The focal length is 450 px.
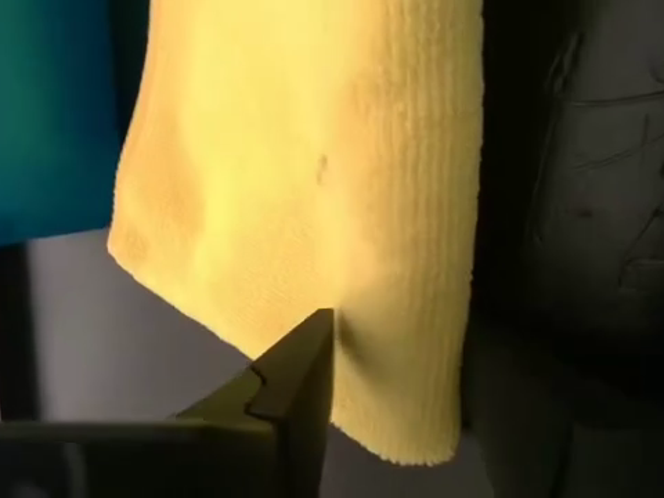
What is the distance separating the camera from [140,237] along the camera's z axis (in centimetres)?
17.5

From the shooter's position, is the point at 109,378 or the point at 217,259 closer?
the point at 217,259

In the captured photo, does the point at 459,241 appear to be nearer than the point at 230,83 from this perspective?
Yes

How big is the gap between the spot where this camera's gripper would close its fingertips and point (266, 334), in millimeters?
43

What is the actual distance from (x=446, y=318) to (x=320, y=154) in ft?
0.16

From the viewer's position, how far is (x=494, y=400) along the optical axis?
0.08 metres

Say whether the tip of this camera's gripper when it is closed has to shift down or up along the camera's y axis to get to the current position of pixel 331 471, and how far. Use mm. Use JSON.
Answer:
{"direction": "down", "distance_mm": 50}

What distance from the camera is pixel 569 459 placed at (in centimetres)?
5.8

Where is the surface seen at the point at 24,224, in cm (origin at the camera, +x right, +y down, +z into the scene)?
(-13.1, -1.0, 19.7)

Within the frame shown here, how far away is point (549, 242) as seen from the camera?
0.09m

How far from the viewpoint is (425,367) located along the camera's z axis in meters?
0.09

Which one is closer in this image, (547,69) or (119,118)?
(547,69)

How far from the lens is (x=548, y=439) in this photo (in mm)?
63

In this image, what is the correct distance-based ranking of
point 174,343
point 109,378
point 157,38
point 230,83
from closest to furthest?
1. point 230,83
2. point 157,38
3. point 174,343
4. point 109,378

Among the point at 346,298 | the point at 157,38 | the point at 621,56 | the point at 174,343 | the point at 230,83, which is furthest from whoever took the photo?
the point at 174,343

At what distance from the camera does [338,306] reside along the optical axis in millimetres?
103

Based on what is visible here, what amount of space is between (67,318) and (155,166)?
0.17 meters

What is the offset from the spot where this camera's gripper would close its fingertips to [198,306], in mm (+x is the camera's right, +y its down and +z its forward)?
(-62, 0, 48)

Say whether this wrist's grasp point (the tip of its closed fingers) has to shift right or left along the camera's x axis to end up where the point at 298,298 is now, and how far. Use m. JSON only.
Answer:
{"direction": "left", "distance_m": 0.025}

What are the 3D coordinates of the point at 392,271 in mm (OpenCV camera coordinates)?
(12, 5, 90)

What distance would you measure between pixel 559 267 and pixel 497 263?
12 millimetres

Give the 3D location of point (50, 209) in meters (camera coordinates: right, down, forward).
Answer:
(-0.123, -0.017, 0.201)

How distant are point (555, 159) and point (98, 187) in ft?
0.64

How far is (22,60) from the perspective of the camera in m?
0.18

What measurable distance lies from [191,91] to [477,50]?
0.10 m

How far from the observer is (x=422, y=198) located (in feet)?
0.28

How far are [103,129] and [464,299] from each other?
0.19m
